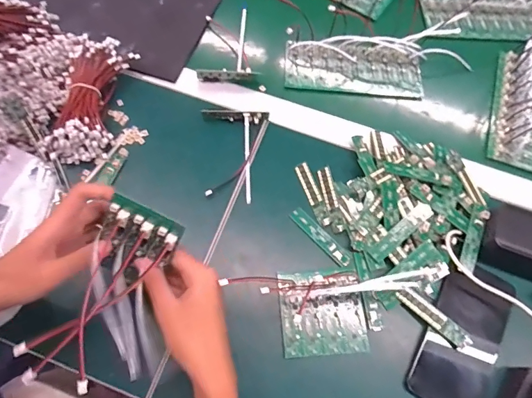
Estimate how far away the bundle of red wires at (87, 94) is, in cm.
50.0
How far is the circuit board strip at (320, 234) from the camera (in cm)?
45.2
